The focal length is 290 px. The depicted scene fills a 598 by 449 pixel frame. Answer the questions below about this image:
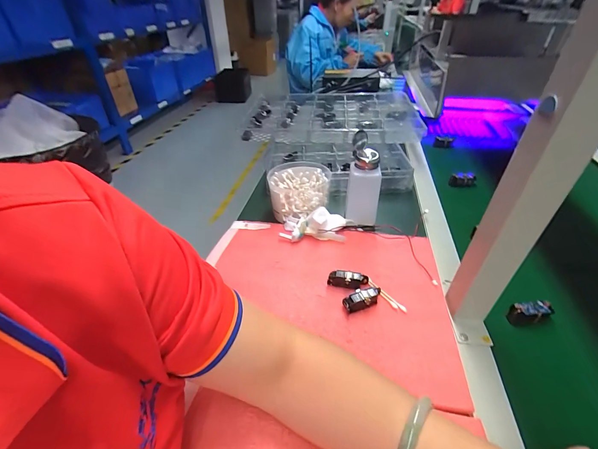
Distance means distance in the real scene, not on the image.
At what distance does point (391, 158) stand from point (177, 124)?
2.418m

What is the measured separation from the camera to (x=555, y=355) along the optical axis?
61.7cm

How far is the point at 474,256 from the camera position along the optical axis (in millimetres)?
335

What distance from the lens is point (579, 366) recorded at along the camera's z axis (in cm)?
58.9

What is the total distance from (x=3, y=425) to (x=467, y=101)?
3.233ft

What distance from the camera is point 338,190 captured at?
24.09 inches

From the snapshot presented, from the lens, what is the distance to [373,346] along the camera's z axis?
0.346 meters

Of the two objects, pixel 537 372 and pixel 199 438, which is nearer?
pixel 199 438

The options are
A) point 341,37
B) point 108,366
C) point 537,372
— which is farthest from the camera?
point 341,37

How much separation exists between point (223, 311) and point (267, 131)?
0.587 metres

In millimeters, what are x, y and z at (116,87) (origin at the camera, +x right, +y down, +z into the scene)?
(-1266, -952, 2032)

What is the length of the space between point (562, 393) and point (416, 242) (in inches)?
18.85

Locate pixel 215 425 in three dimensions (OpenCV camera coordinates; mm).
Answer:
(-83, 198, 290)

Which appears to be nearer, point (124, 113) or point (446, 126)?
point (446, 126)

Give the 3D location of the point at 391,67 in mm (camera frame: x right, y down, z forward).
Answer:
(422, -712, 1333)

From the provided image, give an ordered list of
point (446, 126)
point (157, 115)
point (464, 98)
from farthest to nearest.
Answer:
point (157, 115), point (446, 126), point (464, 98)

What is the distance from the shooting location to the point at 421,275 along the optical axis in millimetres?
427

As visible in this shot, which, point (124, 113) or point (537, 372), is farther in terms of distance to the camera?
point (124, 113)

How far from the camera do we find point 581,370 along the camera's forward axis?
1.922ft

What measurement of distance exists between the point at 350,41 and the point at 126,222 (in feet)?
5.248

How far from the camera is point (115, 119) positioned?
2.079 metres

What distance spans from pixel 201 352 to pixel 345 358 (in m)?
0.129

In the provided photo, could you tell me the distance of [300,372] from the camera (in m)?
0.259
